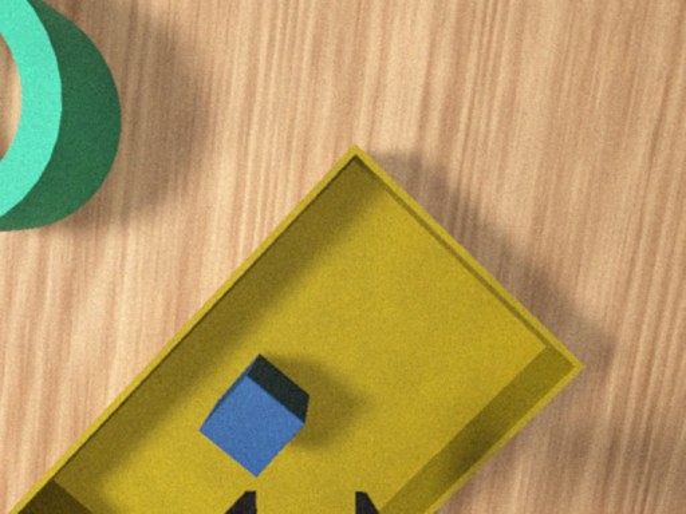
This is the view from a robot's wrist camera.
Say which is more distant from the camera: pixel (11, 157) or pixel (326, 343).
Pixel (326, 343).

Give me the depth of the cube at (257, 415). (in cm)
Approx. 20.3 cm.

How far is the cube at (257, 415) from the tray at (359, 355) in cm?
Approx. 5.5 cm.

